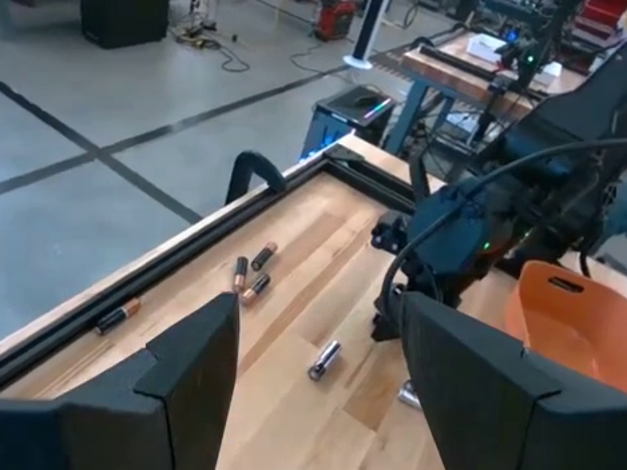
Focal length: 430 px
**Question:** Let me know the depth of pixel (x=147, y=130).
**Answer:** It's roughly 246.4 cm from the lens.

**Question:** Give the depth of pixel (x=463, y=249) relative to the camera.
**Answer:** Its depth is about 34.6 cm.

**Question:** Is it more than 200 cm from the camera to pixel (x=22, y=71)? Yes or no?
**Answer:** yes

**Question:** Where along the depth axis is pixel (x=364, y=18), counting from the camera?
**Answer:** 477.4 cm.

